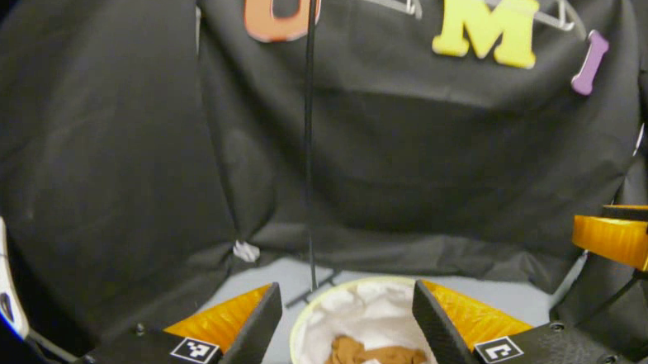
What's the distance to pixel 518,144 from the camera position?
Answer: About 71.9 cm.
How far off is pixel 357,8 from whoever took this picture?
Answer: Its depth is about 60.1 cm.
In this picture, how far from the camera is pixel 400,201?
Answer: About 97.5 cm from the camera.
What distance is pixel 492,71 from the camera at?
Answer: Around 59.9 cm.
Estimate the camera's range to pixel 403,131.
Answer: Maybe 79.3 cm.
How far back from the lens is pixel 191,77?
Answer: 75.7 cm or so.
